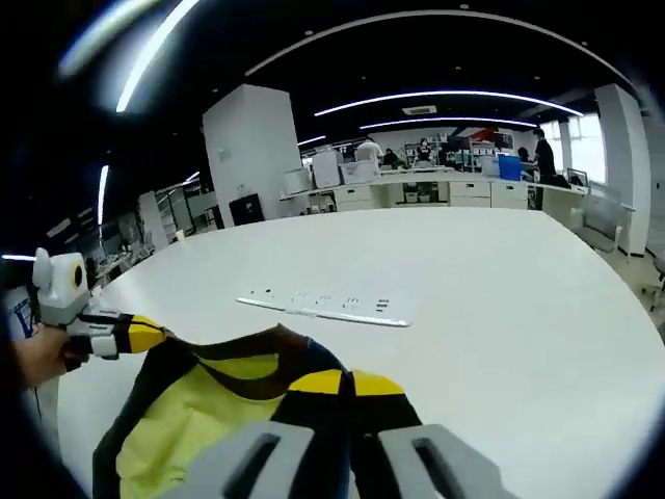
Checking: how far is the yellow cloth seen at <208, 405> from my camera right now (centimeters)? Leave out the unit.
15.4
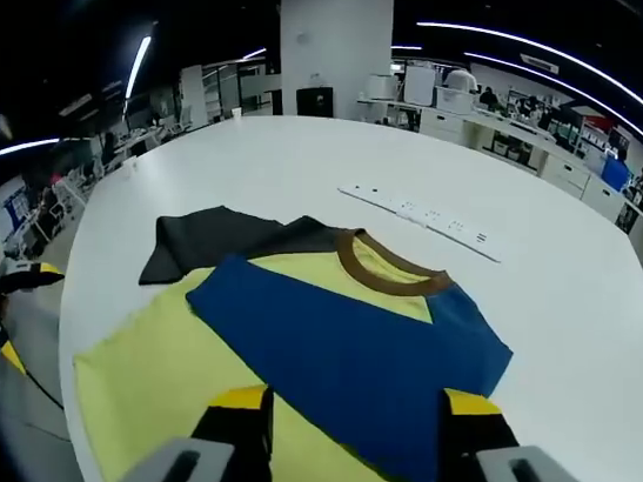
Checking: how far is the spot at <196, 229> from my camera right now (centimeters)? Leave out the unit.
35.7
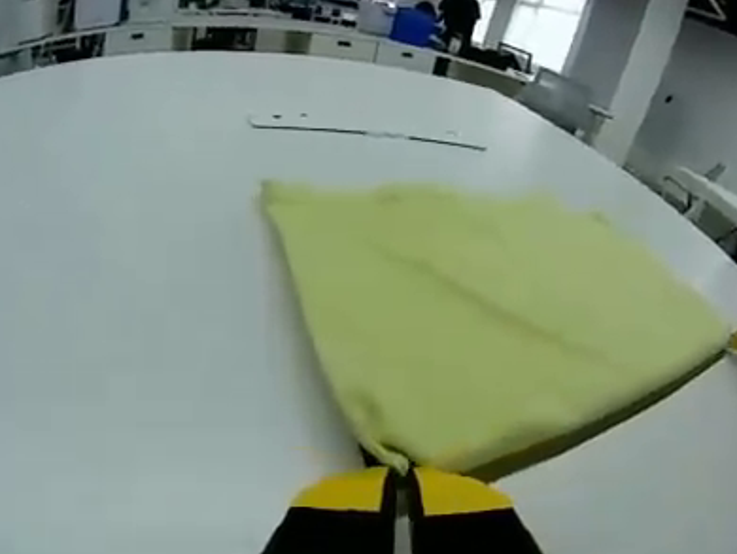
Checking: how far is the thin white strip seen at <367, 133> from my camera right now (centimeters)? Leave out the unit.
42.4
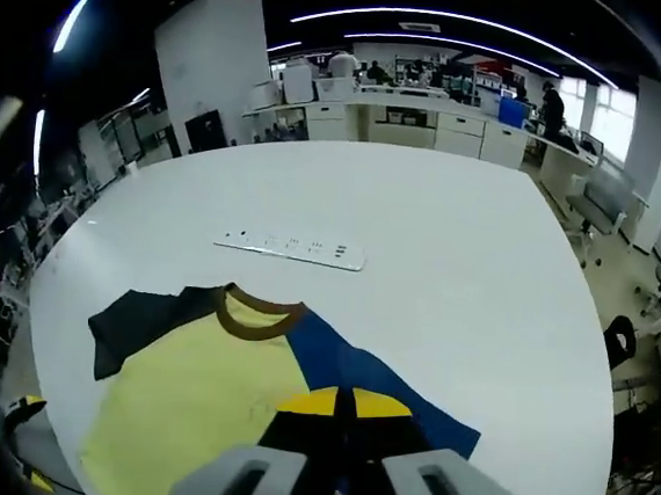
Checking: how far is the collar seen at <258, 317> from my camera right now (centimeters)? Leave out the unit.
29.9
